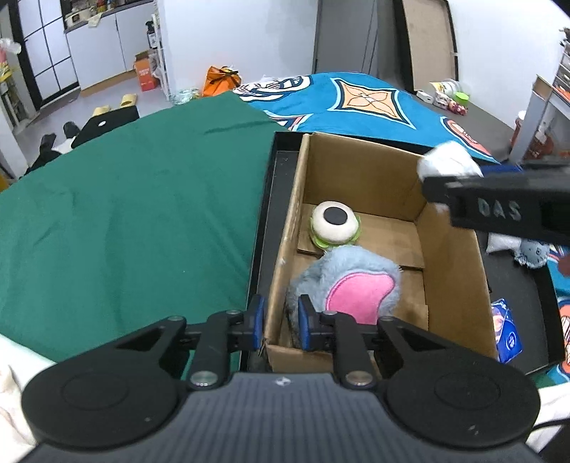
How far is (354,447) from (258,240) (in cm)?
23.9

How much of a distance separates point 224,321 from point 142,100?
6.595 ft

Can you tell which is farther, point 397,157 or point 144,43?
point 144,43

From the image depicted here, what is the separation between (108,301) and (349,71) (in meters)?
1.604

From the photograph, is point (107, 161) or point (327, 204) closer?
point (327, 204)

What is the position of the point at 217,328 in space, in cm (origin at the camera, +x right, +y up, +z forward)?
(-2.3, -3.2, 8.9)

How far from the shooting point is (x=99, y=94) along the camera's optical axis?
1.738 meters

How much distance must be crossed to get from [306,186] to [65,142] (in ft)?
5.566

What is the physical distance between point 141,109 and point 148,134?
138.3 centimetres

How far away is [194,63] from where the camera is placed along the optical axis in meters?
1.204

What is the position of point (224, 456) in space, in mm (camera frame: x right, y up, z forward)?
(-11, -40, 35)

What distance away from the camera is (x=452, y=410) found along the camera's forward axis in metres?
0.041

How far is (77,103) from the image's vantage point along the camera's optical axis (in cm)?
170.9

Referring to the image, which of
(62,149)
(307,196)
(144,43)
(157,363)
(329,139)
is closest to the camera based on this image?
(157,363)

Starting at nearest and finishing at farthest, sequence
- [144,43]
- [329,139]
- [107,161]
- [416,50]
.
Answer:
[329,139], [107,161], [416,50], [144,43]

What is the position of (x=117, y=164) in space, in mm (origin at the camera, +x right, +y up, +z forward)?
(-292, 130, 394)

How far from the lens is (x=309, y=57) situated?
1.489 m

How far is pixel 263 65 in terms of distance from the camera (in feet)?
4.569

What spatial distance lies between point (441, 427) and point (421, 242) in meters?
0.276

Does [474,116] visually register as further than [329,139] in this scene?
Yes

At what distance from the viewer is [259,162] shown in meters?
0.388

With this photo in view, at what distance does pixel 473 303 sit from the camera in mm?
167

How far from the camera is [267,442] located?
4.0 cm
